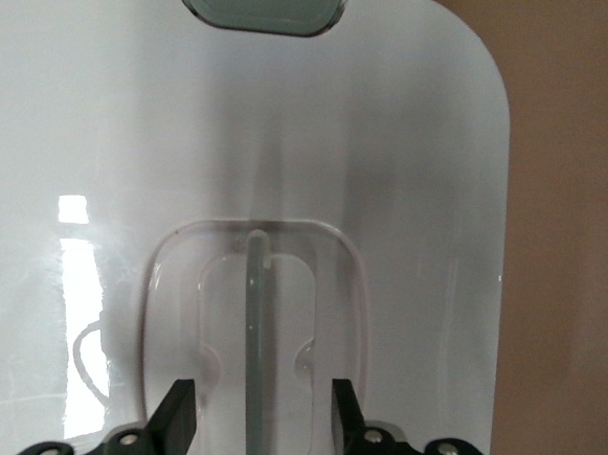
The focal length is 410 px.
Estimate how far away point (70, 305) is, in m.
0.165
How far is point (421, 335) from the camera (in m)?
0.191
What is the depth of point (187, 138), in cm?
16.7
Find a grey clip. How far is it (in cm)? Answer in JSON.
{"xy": [261, 10], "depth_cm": 17.6}
